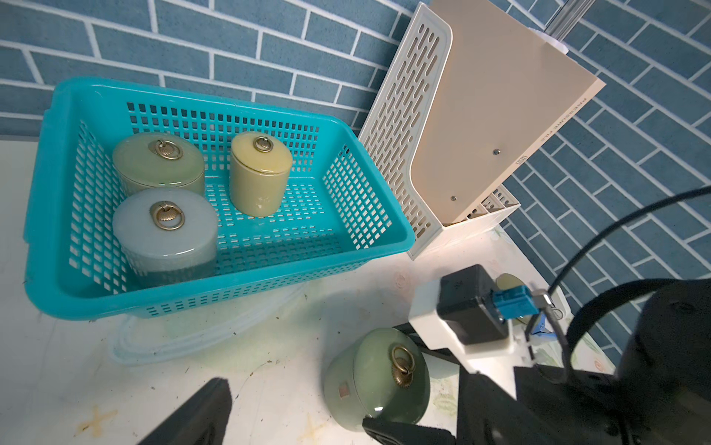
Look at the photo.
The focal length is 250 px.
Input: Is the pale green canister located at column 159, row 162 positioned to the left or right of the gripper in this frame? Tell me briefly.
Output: Left!
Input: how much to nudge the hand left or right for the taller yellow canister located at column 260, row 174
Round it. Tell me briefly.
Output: Roughly 11 cm to the left for the taller yellow canister located at column 260, row 174.
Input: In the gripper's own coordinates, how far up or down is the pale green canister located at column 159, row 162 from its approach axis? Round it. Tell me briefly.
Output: Shift 4 cm up to line up.
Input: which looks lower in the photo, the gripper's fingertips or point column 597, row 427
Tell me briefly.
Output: In the photo, point column 597, row 427 appears lower than the gripper's fingertips.
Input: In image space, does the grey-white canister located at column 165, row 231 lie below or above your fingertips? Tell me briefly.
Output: In the camera image, the grey-white canister located at column 165, row 231 is above the fingertips.
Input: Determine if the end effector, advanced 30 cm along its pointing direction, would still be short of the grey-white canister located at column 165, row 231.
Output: No.
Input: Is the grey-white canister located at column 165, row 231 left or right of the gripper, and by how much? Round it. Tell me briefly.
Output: Roughly 16 cm to the left for the grey-white canister located at column 165, row 231.
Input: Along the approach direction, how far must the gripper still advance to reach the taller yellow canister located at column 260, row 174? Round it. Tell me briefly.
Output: The taller yellow canister located at column 260, row 174: 26 cm.
